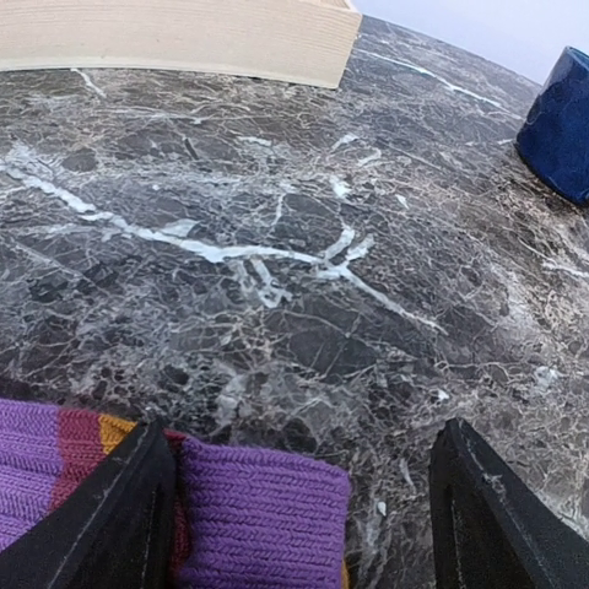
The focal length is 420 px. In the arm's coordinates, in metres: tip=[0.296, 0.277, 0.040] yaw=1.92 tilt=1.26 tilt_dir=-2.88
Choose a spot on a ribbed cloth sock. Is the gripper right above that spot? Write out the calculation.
Ribbed cloth sock: pixel (266, 509)
Going straight down, the gripper lands at: (287, 460)
Gap right in the picture ≈ -0.004 m
Gap up in the picture ≈ -0.012 m
Picture right, in the arm's axes = (cos(yaw), sin(yaw)) = (cos(1.92), sin(1.92)) = (-0.342, 0.940)
Picture up, in the arm's axes = (-sin(yaw), cos(yaw)) = (-0.940, -0.342)
Move = gap right × picture right + gap up × picture up = -0.004 × (-0.342, 0.940) + (-0.012) × (-0.940, -0.342) = (0.013, 0.000) m
Goal = tip + move = (0.296, 0.277) + (0.013, 0.000) = (0.309, 0.277) m
Distance to move = √(0.013² + 0.000²) = 0.013 m
Lined up (within 0.02 m)? 0.013 < 0.02, so yes
